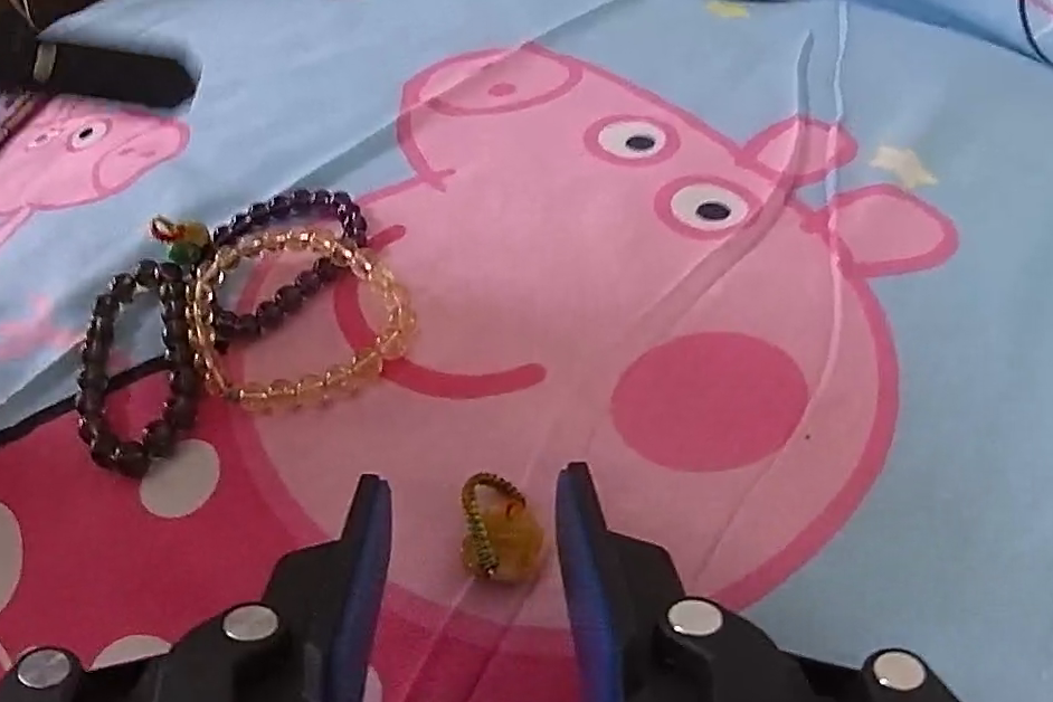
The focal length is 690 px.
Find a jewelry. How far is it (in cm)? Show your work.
Pixel: (286, 240)
Edges: (190, 331), (407, 298)
Size in the image = √((407 − 190)² + (331 − 298)²) = 219 px
Physical size ≈ 6.1 cm
Distance from the camera = focal length × physical size ÷ size in the image = 690 × 6.1 ÷ 219 = 19.2 cm
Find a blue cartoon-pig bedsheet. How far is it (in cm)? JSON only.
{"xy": [789, 265], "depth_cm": 18.1}
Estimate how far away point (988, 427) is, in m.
0.14
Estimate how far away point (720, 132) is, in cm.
23.0
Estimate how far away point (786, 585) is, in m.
0.12
